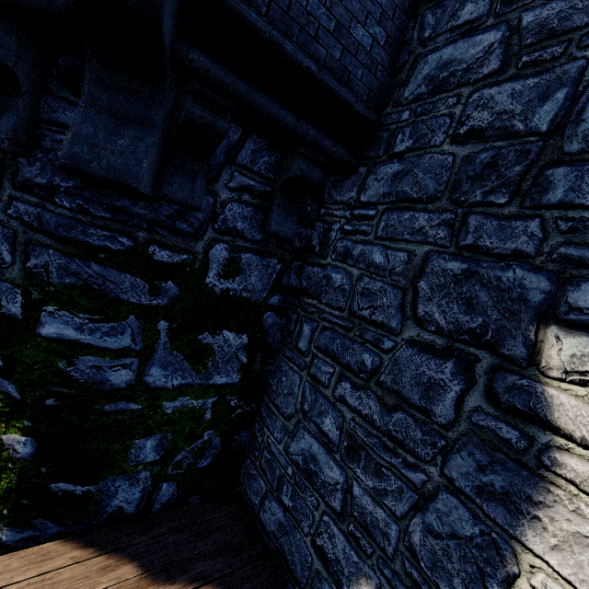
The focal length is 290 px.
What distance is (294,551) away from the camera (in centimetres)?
285

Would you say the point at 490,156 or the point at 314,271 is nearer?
the point at 490,156

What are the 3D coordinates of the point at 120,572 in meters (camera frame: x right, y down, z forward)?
(-1.51, 2.41, 2.55)

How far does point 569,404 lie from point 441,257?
1115mm

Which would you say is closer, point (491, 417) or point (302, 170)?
point (491, 417)

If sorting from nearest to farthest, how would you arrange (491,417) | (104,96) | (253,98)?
(491,417) → (104,96) → (253,98)

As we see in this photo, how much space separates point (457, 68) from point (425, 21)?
738mm

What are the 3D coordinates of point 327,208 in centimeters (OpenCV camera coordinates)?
(36, -96, 327)

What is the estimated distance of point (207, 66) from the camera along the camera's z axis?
6.56 feet

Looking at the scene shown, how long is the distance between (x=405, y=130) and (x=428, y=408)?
231cm

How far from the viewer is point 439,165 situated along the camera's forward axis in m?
2.29

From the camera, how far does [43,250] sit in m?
2.36

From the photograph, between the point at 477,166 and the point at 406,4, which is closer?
the point at 477,166

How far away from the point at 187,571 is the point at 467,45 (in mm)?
5047

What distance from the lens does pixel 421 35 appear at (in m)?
2.62

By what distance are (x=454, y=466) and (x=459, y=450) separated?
0.11m

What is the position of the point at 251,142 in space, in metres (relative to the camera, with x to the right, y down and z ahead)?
(-0.40, -1.41, 2.73)

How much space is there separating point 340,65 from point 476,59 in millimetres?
1019

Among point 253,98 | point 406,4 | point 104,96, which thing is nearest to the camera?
point 104,96

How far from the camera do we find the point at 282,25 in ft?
7.00

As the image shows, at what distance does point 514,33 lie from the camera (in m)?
2.01

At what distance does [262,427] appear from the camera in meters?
3.57

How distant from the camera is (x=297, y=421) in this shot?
3.10m
